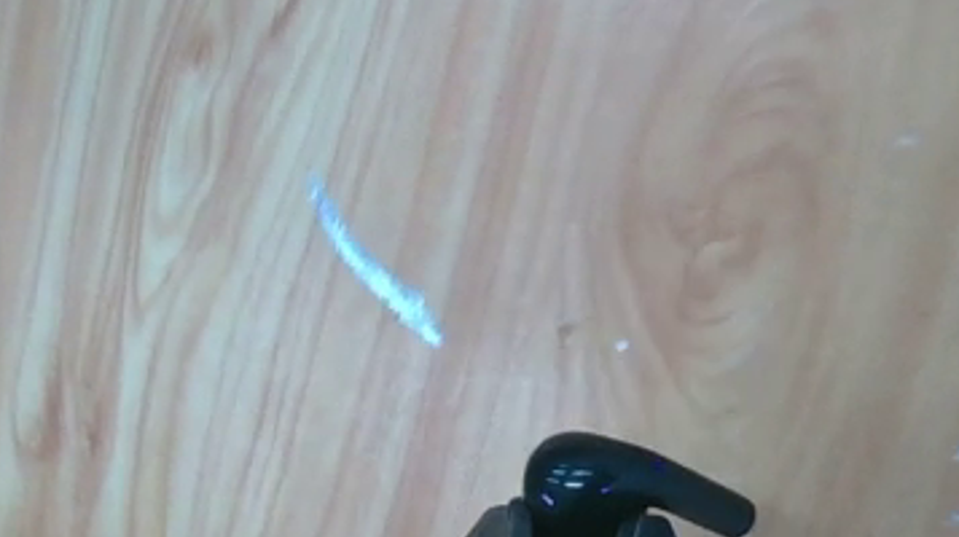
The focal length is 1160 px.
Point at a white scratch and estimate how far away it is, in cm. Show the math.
Pixel: (385, 285)
Edges: (308, 193), (438, 343)
Span in pixels = √((438 − 308)² + (343 − 193)²) = 198 px
Physical span ≈ 3.3 cm
Distance = focal length × physical span ÷ span in pixels = 1160 × 3.3 ÷ 198 = 19.3 cm
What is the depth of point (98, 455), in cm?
20.3
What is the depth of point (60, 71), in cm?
19.3
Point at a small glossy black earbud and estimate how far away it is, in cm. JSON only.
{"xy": [597, 479], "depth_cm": 14.4}
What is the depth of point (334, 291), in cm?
19.2
